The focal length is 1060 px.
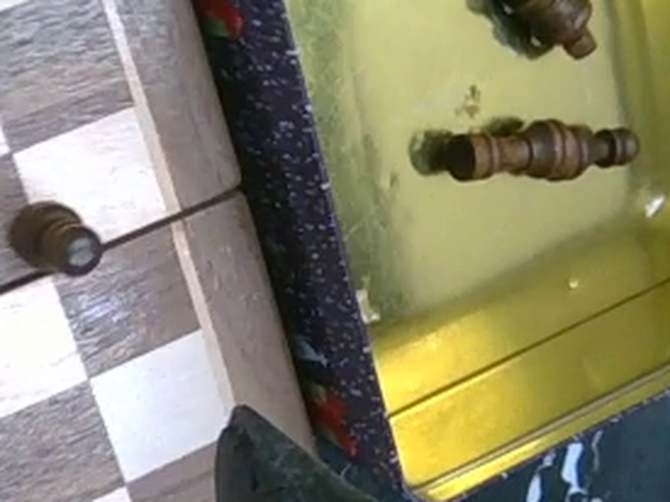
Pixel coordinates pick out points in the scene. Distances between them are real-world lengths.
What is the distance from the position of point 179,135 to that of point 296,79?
34mm

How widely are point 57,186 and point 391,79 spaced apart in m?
0.104

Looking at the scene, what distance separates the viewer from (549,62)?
0.324 metres

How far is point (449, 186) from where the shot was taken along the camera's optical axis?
12.38 inches

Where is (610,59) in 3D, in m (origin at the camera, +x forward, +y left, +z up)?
(0.336, -0.076, 0.055)

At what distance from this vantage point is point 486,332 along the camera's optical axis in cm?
33.0

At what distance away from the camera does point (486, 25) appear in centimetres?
31.1

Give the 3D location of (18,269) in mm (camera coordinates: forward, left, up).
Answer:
(231, 71, -4)

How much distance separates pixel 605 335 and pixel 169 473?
0.143m

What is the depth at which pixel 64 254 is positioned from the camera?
0.713 ft

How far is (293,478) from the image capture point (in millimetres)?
111

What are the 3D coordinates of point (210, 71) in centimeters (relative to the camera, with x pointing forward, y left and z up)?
(24.9, 2.9, 4.2)

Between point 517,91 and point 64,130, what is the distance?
0.142m

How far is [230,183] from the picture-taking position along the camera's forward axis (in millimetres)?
255

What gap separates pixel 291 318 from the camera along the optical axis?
0.275m

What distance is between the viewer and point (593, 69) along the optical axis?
0.333 metres
